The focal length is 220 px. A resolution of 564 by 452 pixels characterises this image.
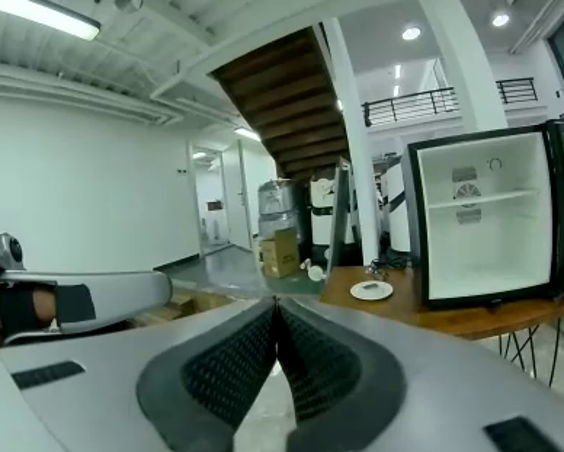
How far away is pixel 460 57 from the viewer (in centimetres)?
137.9

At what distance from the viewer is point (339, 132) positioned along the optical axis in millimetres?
4188

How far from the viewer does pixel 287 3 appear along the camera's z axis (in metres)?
1.962

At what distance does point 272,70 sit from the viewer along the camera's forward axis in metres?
3.210

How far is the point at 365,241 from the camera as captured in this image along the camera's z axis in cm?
240.4
